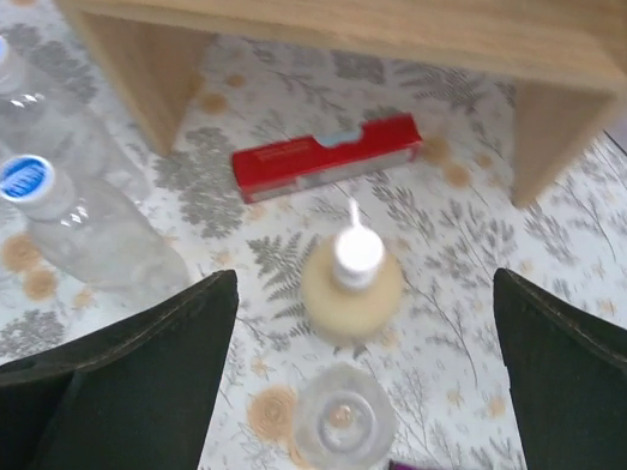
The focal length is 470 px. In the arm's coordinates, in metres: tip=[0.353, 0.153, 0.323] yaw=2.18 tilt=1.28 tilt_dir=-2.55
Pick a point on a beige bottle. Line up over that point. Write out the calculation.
Beige bottle: pixel (350, 276)
Spot straight below the gripper: (339, 375)
Error right in the picture ~ 0.001 m
Error up in the picture ~ 0.044 m
Picture right, in the arm's axes = (cos(yaw), sin(yaw)) = (cos(2.18), sin(2.18)) = (-0.572, 0.820)
Picture up, in the arm's axes = (-sin(yaw), cos(yaw)) = (-0.820, -0.572)
Move = error right * picture right + error up * picture up = 0.001 * (-0.572, 0.820) + 0.044 * (-0.820, -0.572) = (-0.037, -0.024) m
Target = tip + move = (0.353, 0.153) + (-0.037, -0.024) = (0.316, 0.129) m
Distance to move = sqrt((-0.037)**2 + (-0.024)**2) = 0.044 m
Lined up before the move (within 0.02 m)? 0.044 >= 0.02, so no
